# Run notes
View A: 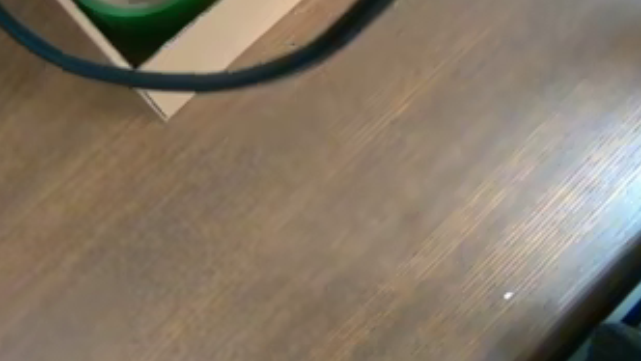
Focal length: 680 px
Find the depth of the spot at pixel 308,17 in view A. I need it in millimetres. In camera coordinates, the spot at pixel 308,17 in view A has a depth of 401 mm.
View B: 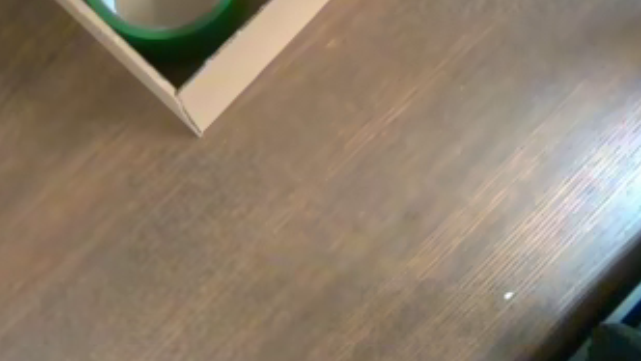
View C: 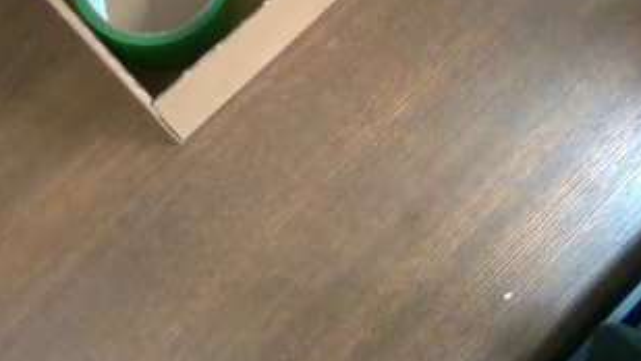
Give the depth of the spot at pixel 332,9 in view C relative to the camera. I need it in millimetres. From the lens, the spot at pixel 332,9 in view C is about 402 mm away.
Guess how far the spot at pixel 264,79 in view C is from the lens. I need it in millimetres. Looking through the camera, the spot at pixel 264,79 in view C is about 396 mm away.
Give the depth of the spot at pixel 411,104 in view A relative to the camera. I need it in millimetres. The distance between the lens and the spot at pixel 411,104 in view A is 399 mm.
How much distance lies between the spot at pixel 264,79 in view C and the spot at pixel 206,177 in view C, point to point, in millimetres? distance from the spot at pixel 264,79 in view C to the spot at pixel 206,177 in view C is roughly 67 mm
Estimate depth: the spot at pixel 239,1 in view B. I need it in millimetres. The distance from the camera to the spot at pixel 239,1 in view B comes out to 373 mm.
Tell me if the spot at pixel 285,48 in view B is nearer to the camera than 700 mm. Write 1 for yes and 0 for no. 1
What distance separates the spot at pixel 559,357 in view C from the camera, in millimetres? The distance from the camera to the spot at pixel 559,357 in view C comes out to 390 mm.
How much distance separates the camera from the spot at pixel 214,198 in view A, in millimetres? From the lens, the spot at pixel 214,198 in view A is about 387 mm away.
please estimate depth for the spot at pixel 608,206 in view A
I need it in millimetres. Along the camera's viewing axis, the spot at pixel 608,206 in view A is 400 mm out.
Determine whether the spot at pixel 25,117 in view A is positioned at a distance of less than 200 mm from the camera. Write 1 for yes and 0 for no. 0
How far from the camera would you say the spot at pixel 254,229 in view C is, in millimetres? From the look of it, the spot at pixel 254,229 in view C is 387 mm from the camera.
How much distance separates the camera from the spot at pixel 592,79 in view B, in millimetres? The spot at pixel 592,79 in view B has a depth from the camera of 407 mm.
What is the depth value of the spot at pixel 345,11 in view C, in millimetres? The spot at pixel 345,11 in view C is at a depth of 402 mm.
